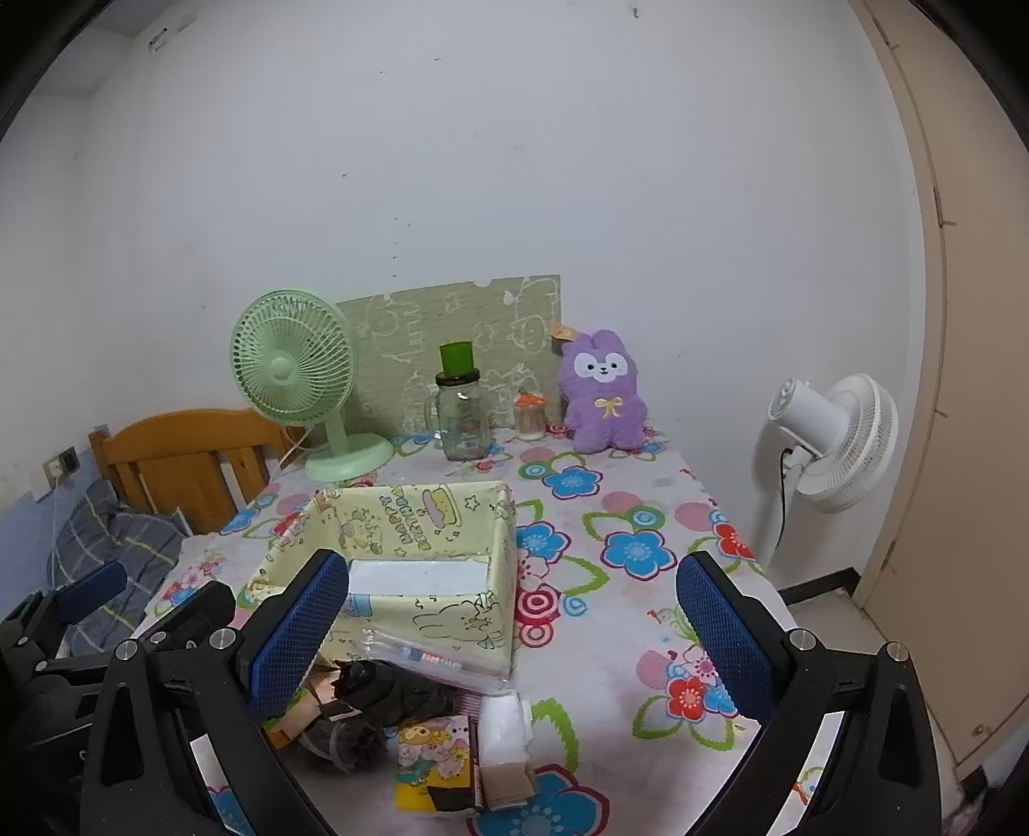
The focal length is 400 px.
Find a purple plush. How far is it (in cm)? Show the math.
Pixel: (605, 413)
Endpoints: (566, 398), (636, 387)
Apparent size = √((636 - 566)² + (398 - 387)²) = 71 px
Real size ≈ 11.7 cm
Distance from the camera = focal length × real size / apparent size = 400 × 11.7 / 71 = 65.9 cm
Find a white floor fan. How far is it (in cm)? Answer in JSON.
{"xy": [844, 431], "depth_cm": 54.2}
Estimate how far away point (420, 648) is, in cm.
22.9
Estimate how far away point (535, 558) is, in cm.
40.2
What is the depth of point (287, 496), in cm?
57.4
